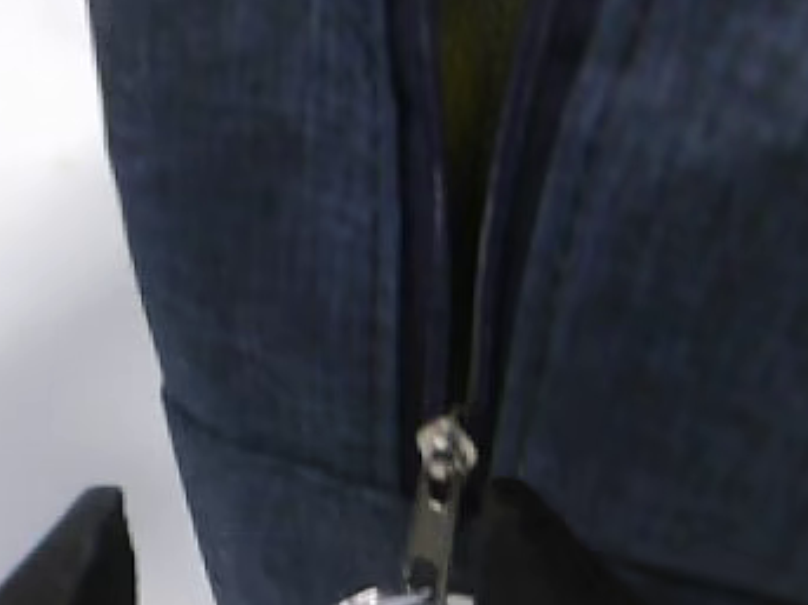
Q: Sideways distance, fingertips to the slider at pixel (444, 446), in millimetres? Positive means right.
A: +18
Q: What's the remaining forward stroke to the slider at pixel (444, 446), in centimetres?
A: 2.0
